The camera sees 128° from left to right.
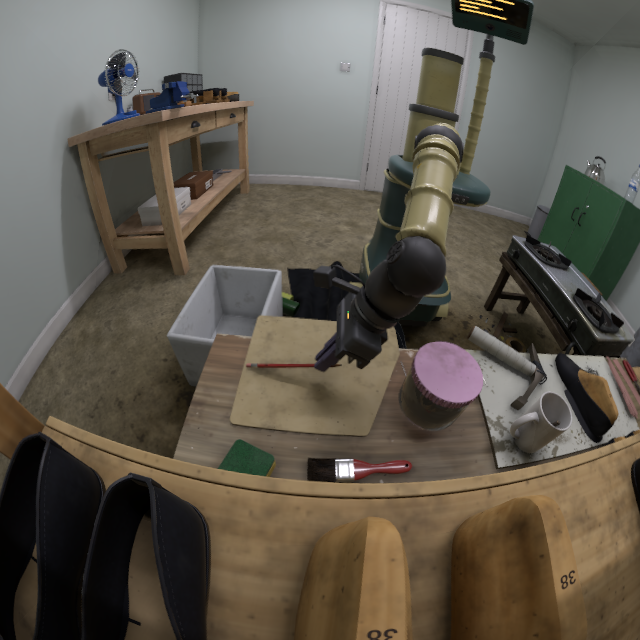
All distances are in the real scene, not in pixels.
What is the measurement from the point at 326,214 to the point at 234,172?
913mm

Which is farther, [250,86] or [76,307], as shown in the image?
[250,86]

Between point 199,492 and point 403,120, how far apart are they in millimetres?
2961

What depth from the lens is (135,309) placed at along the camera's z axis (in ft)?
4.051

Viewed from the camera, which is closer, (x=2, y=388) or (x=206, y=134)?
(x=2, y=388)

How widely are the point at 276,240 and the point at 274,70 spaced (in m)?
1.763

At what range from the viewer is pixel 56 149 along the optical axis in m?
0.795

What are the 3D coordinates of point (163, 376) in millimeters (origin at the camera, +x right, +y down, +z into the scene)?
(-603, 218, 979)

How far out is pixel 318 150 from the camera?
244.7 cm

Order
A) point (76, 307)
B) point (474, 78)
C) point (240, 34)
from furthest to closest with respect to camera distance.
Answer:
point (474, 78) → point (240, 34) → point (76, 307)

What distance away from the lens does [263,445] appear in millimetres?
410

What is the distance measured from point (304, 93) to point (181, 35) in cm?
128.5

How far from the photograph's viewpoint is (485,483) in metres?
0.173

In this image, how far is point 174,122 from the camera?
3.346ft

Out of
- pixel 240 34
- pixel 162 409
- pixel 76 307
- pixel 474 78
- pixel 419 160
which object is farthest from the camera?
pixel 474 78

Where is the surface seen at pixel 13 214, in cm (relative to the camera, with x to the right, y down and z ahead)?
(-132.1, -45.5, 66.0)

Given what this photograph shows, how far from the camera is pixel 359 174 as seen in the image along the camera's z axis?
259.5 centimetres

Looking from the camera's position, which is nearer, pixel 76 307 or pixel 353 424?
pixel 353 424

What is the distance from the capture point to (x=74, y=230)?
1.092 metres

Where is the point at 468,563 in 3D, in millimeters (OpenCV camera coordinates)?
(87, 143, 109)

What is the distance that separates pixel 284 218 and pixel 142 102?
52.97 inches

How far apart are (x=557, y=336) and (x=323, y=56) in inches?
107.34

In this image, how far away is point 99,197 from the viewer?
1.118 metres
